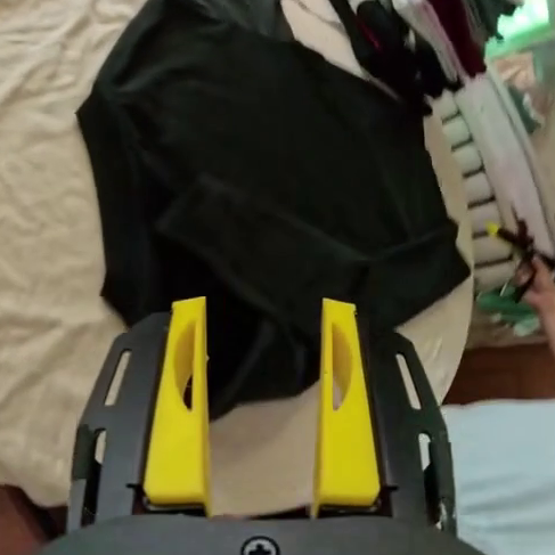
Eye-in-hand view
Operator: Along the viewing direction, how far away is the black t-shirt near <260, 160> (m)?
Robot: 0.295 m
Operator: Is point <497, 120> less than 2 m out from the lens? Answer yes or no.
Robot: Yes
